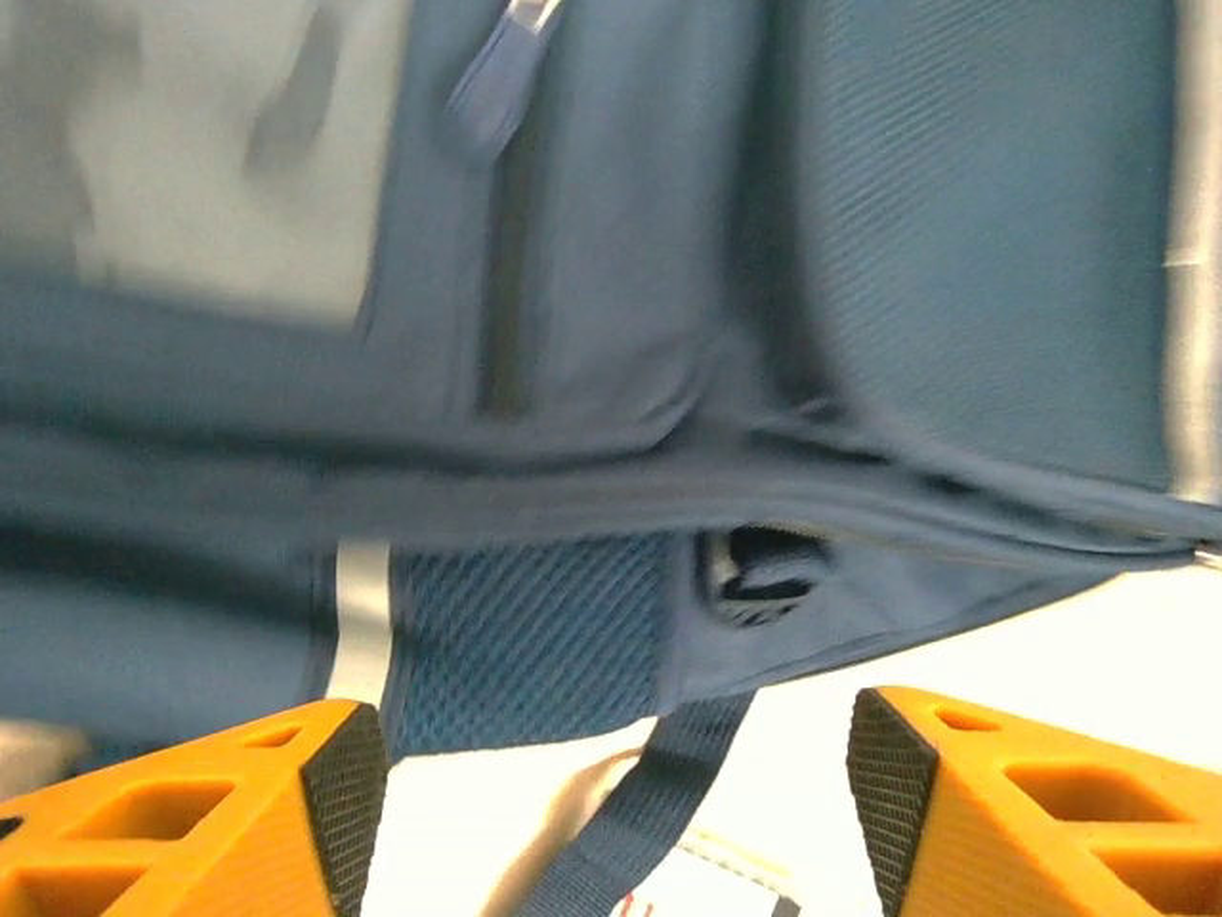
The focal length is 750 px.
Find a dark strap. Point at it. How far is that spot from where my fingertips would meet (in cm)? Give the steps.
Where the fingertips would meet: pixel (609, 725), depth ≈ 9.4 cm
Dark strap: pixel (634, 830), depth ≈ 22.2 cm
Forward = object depth - fingertip depth = 22.2 - 9.4 = 12.8 cm
Right of the fingertips ≈ 0.9 cm
Down from the fingertips ≈ 7.8 cm
Distance = sqrt(forward^2 + right^2 + down^2) = sqrt(12.8^2 + 0.9^2 + 7.8^2) = 15.0 cm
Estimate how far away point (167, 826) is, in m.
0.072
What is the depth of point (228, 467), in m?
0.172
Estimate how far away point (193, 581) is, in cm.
17.2
